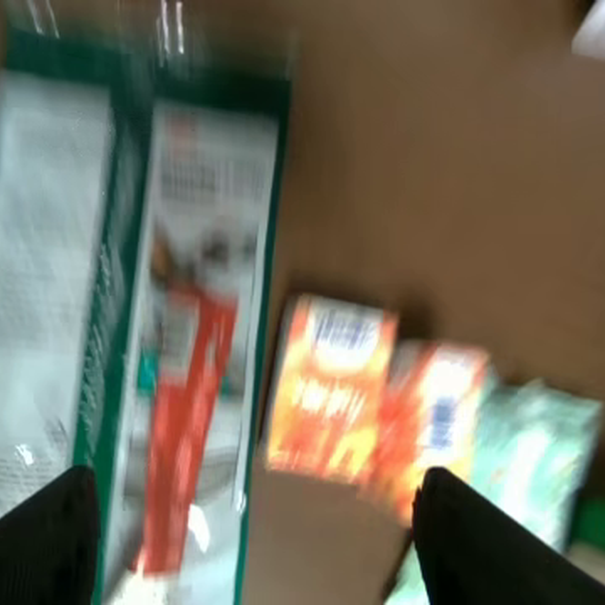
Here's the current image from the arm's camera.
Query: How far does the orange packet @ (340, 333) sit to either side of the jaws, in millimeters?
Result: 40 mm to the right
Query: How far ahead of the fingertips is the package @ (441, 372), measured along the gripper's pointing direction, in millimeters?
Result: around 129 mm
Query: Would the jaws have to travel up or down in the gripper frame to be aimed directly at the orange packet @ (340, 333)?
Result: down
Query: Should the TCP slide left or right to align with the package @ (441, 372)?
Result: right
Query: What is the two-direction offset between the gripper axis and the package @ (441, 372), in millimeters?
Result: 82 mm to the right / 59 mm down
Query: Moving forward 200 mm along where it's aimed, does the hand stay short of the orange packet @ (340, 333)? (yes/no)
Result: no
